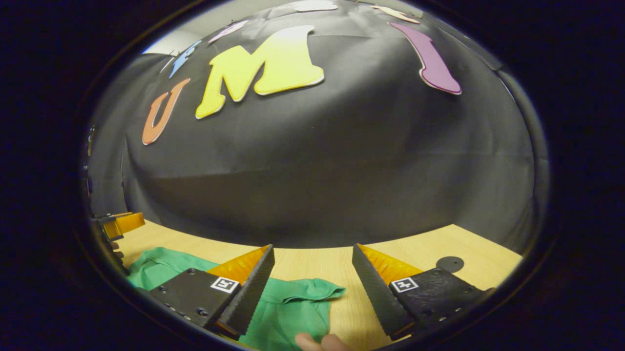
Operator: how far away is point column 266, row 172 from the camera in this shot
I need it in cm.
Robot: Close to 27.7 cm.
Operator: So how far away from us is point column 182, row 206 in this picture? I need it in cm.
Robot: Estimated at 32.4 cm.
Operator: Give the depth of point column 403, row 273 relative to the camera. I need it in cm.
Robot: Maybe 7.5 cm.
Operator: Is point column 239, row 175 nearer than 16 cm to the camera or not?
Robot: No
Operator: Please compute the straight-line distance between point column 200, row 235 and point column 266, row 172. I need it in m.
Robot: About 0.317 m apart.
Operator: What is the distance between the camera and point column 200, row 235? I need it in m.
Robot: Roughly 0.336 m.
